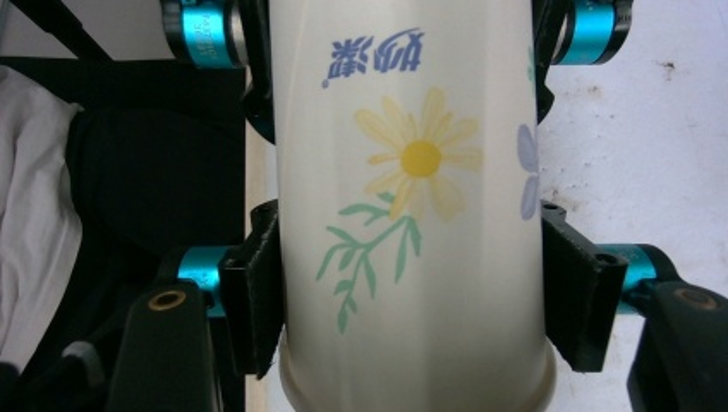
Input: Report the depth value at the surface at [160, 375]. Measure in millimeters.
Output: 48 mm
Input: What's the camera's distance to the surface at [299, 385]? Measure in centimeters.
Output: 7.4 cm
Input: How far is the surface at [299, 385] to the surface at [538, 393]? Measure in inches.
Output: 1.8 in
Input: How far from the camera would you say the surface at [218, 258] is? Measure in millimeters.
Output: 71 mm
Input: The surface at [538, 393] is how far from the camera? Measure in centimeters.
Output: 7.2 cm
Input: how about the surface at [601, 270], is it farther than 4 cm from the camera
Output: Yes
